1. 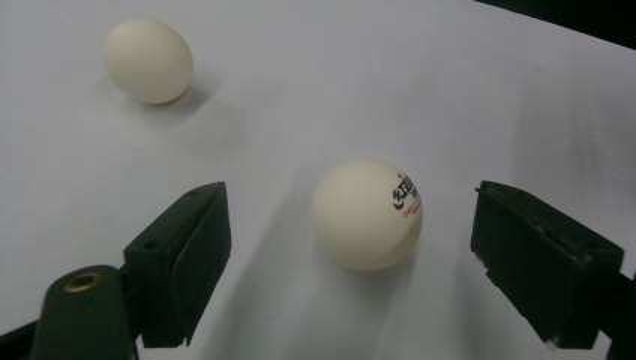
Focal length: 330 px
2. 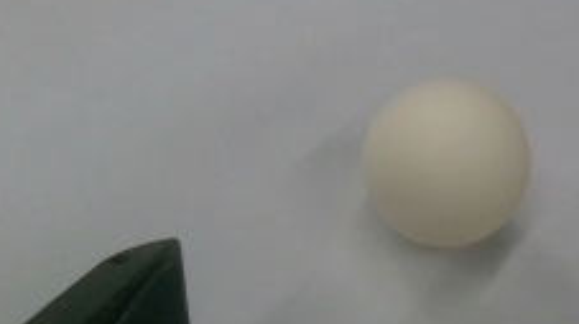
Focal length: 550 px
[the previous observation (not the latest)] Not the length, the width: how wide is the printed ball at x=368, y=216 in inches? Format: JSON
{"answer_in": 1.4}
